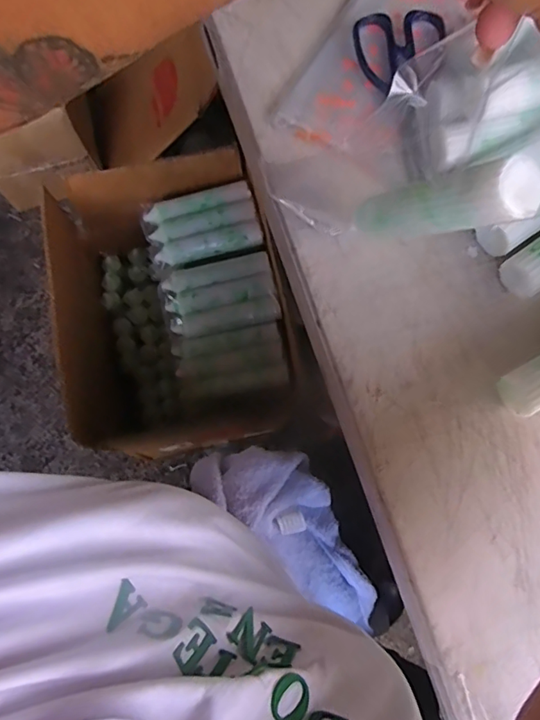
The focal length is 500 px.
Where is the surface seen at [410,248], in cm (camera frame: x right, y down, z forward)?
(11.4, -9.0, 41.5)

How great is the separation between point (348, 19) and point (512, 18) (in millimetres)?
343

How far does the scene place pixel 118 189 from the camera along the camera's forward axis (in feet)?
2.32

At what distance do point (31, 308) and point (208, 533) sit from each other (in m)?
1.08

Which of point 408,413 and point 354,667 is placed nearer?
point 354,667

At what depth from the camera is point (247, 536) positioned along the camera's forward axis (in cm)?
31.0

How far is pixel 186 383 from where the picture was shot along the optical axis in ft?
2.27

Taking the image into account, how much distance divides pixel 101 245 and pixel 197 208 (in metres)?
0.20

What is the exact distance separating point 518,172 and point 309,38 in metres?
0.30

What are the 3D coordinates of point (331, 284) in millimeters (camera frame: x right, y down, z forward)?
(50, -61, 411)

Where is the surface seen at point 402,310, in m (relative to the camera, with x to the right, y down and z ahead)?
(0.106, -0.039, 0.405)

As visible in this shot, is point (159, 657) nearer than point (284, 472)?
Yes

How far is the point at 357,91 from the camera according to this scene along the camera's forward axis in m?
0.45

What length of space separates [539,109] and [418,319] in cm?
18.3

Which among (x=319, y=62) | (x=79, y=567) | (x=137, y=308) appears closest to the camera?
(x=79, y=567)

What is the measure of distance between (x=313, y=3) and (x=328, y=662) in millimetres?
533

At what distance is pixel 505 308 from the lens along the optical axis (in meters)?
0.41

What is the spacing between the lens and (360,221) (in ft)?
1.24

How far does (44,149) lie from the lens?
1.07 metres

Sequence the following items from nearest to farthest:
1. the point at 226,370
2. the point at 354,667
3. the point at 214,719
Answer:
the point at 214,719, the point at 354,667, the point at 226,370

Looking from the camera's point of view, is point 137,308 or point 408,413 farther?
point 137,308

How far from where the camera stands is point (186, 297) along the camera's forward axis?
0.70 m

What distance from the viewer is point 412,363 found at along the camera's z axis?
1.292 ft
